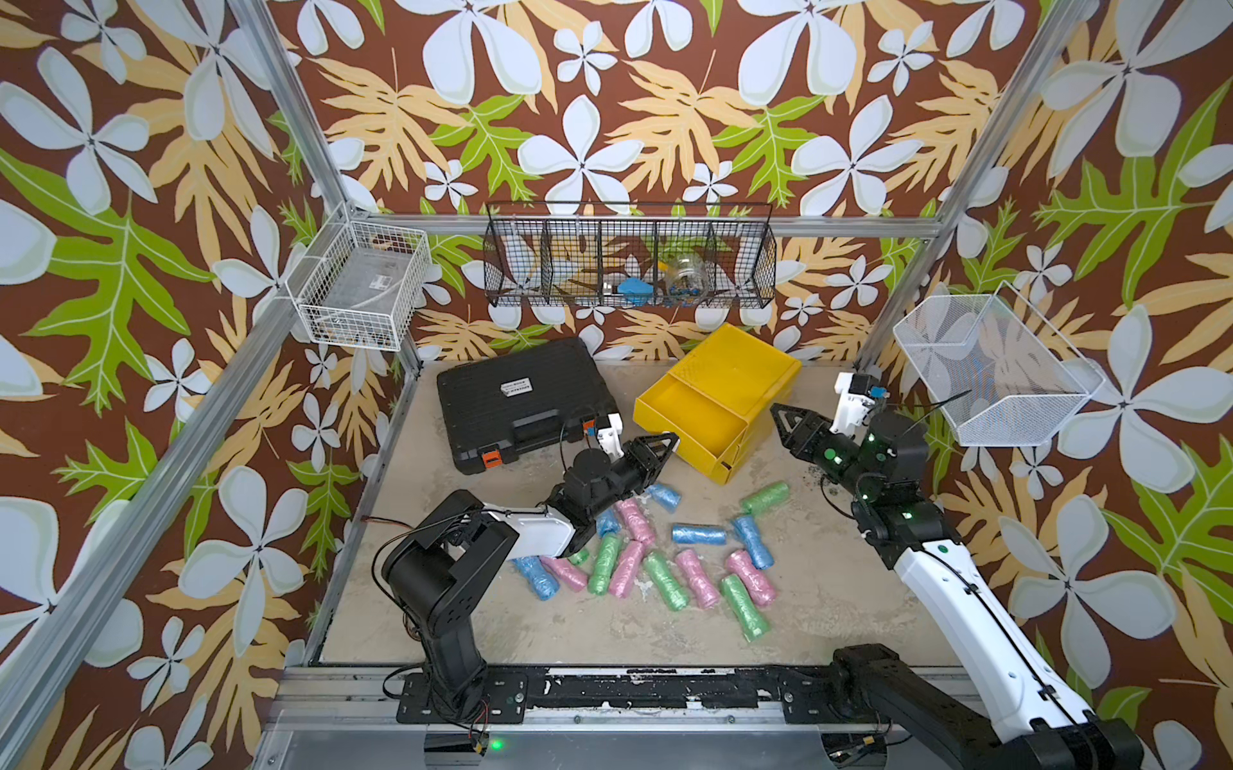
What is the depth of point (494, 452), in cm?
98.6
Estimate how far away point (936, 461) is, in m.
0.997
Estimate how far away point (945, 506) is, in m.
0.977
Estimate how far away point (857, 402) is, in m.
0.660
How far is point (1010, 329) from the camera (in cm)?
80.7
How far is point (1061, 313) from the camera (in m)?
0.710
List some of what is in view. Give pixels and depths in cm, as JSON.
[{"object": "white mesh basket", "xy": [998, 371], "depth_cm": 83.0}, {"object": "black plastic tool case", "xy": [499, 409], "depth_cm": 105.7}]
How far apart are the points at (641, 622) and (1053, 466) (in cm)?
69.9
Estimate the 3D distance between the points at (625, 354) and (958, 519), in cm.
81.6
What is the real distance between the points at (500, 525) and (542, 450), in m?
0.542
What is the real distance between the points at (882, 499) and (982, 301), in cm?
55.5
